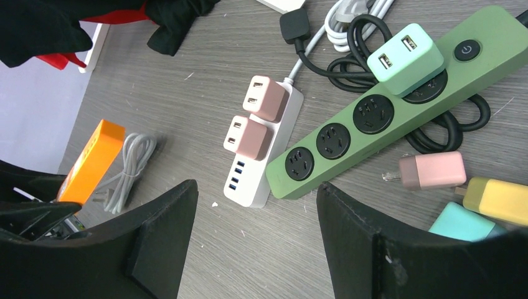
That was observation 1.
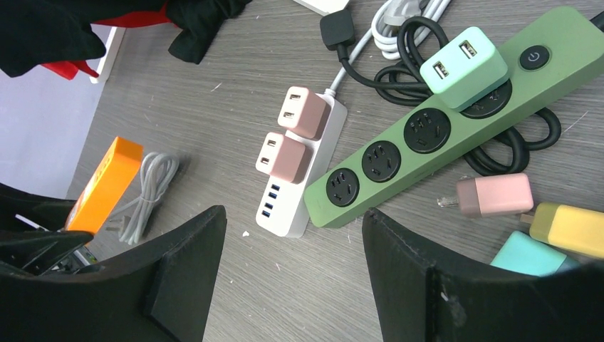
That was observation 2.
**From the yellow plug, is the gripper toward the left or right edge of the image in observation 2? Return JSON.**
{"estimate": "left"}

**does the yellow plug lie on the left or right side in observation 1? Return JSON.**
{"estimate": "right"}

